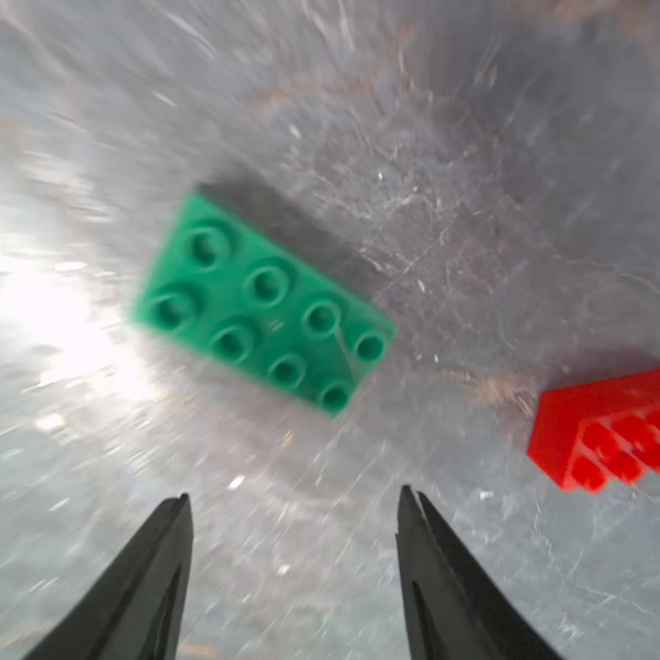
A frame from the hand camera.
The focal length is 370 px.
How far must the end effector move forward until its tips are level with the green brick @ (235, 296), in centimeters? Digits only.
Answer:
1.9
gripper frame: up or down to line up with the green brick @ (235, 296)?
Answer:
up
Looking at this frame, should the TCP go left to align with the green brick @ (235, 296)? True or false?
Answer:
True.
